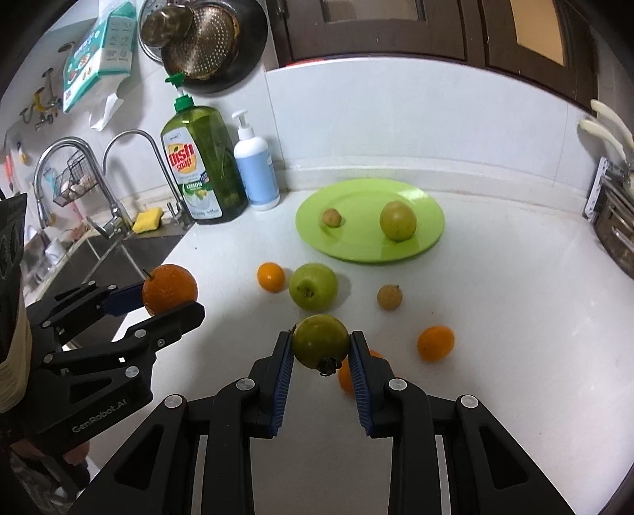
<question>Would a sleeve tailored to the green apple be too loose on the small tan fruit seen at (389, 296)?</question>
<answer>Yes</answer>
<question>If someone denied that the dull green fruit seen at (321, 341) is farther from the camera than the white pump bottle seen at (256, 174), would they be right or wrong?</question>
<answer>Right</answer>
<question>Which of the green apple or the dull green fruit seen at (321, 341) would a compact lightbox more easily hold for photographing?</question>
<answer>The dull green fruit</answer>
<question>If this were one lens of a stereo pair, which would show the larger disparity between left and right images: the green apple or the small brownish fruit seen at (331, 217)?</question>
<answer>The green apple</answer>
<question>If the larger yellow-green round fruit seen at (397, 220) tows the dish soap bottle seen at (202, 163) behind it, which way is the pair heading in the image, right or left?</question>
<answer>Right</answer>
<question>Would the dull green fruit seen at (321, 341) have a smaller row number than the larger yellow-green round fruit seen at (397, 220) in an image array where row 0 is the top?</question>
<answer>No</answer>
